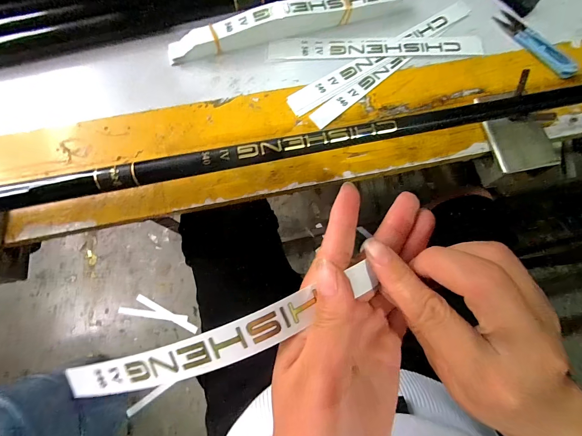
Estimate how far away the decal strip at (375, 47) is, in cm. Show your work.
Opposite edges: (268, 49), (483, 47)
Physical size ≈ 23.3 cm
Size in the image = √((483 - 268)² + (49 - 47)²) = 215 px
Focal length ≈ 290 px
Distance from the camera = focal length × physical size / size in the image = 290 × 23.3 / 215 = 31.4 cm
